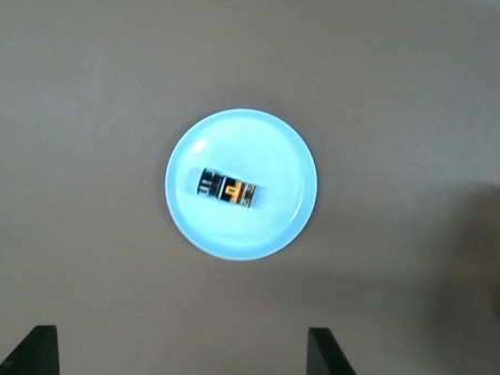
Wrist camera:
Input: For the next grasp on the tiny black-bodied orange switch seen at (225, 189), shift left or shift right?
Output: Right.
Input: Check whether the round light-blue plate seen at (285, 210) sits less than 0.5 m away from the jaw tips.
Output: Yes.
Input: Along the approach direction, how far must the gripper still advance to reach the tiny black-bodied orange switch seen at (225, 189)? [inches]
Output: Approx. 13.4 in.
